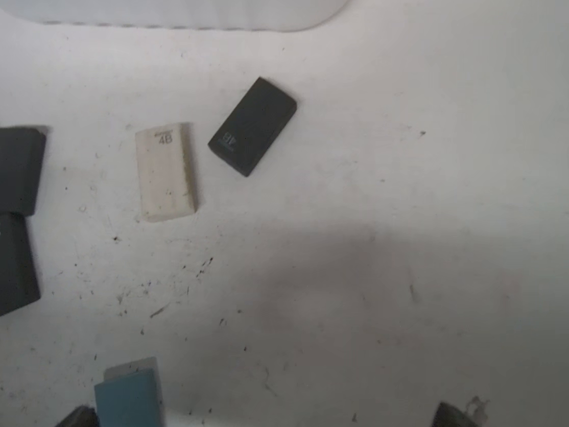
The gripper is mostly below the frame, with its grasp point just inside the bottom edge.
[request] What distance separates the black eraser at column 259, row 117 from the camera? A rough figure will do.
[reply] Measured from the camera, the black eraser at column 259, row 117 is 18 centimeters away.
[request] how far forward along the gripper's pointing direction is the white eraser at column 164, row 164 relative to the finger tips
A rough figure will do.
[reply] Depth-wise, along the approach, the white eraser at column 164, row 164 lies in front of the fingers by 11 centimeters.
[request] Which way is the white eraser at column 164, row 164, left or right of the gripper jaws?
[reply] In the photo, the white eraser at column 164, row 164 is found to the left of the gripper.
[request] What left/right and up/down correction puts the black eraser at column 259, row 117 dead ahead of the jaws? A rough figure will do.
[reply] You point straight at the black eraser at column 259, row 117 after moving 0 centimeters to the left and 6 centimeters up.
